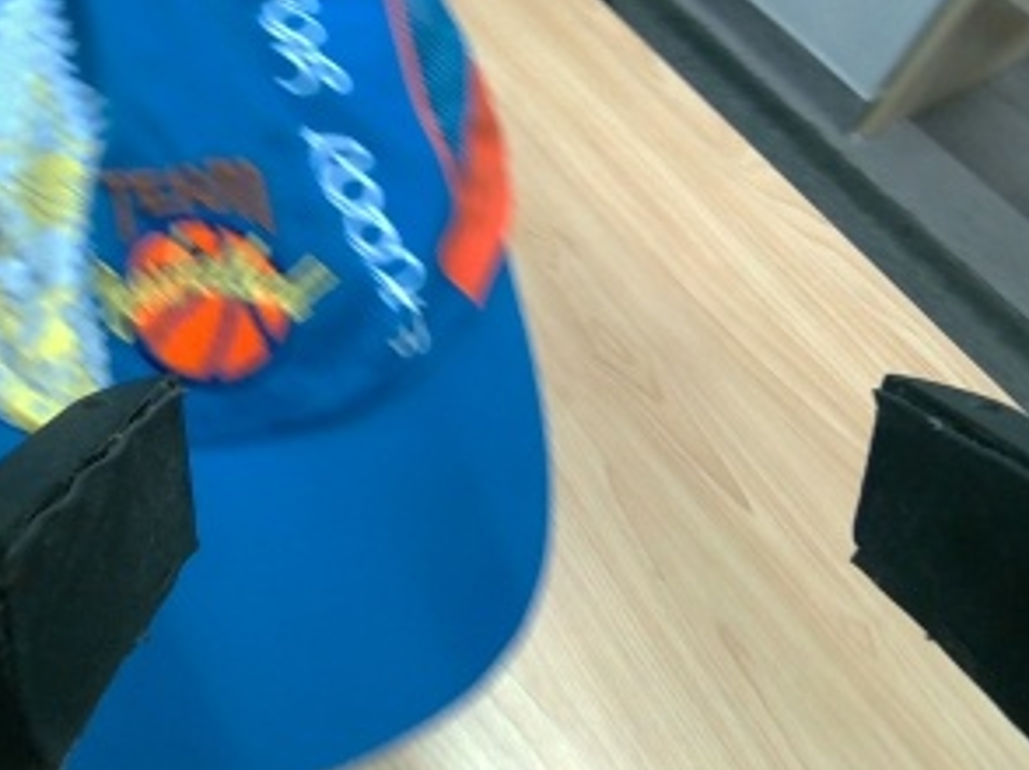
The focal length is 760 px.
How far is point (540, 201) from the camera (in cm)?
47.7
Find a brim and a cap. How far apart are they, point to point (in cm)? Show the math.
Brim: at (341, 614), depth ≈ 15.9 cm
Cap: at (134, 159), depth ≈ 15.0 cm
Offset in the image plane ≈ 10.1 cm
Depth offset = 15.9 - 15.0 = 0.9 cm
Total distance = sqrt(offset in the image plane^2 + depth offset^2) = sqrt(10.1^2 + 0.9^2) = 10.1 cm
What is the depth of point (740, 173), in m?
0.510
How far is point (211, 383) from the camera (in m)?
0.155
